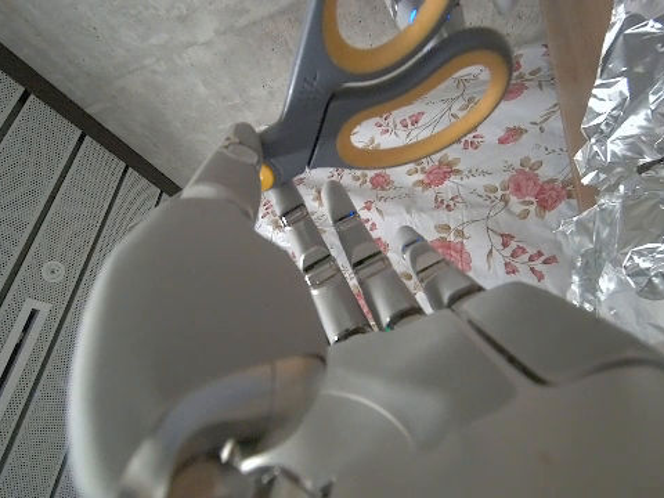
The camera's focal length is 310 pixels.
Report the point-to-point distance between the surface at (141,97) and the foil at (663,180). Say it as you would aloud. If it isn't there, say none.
Fifty-four inches
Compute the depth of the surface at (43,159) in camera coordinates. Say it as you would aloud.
Forty-one inches
